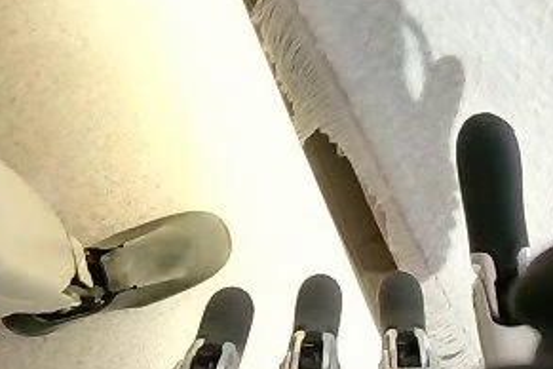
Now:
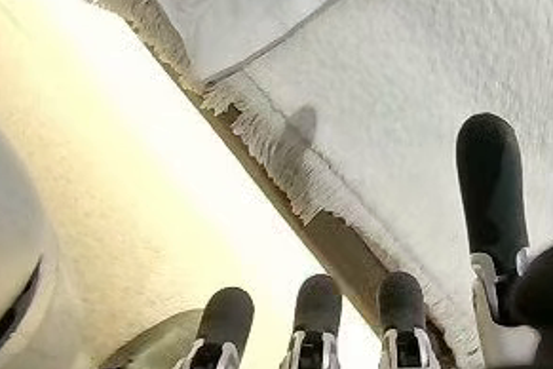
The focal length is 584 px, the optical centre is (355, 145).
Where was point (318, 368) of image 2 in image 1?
on the gripper
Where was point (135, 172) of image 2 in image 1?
[181, 58]
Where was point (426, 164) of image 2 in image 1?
[445, 98]
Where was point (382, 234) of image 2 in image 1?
[374, 174]
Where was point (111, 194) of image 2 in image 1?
[151, 75]
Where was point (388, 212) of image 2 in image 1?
[385, 146]
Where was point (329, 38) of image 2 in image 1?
out of view
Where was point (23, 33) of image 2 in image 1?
out of view
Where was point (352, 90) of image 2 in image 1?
out of view
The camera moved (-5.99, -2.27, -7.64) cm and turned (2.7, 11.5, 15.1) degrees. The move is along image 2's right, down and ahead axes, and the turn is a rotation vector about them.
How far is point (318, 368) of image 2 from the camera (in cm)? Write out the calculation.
Same point in image 1: it moves with the camera, so can't triangulate
Depth ~ 10.8 cm
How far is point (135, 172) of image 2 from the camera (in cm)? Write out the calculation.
Same point in image 1: (181, 58)
Lens distortion: small
Without the rotation = (181, 58) rotated by (-2.7, -11.5, -15.1) degrees = (31, 148)
Shift in x = 31 - 135 = -104 px
Pixels from centre = 31 - 355 = -324 px
Depth = (focal length * move right - pixels from centre * move ahead) / shift = (584 * (-5.99) - (-324) * (-7.64)) / (-104) = (-3498.16 - 2475.36) / (-104) = -5973.52 / (-104) = 57.4 cm
